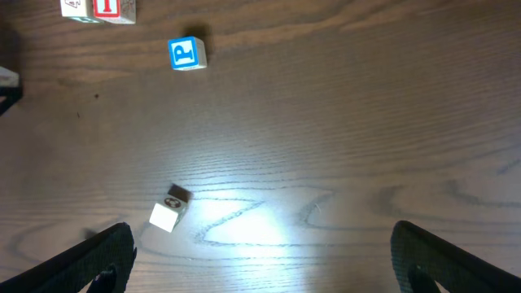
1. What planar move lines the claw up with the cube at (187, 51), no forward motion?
Left 74mm, then up 46mm
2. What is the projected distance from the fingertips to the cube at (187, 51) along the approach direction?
216mm
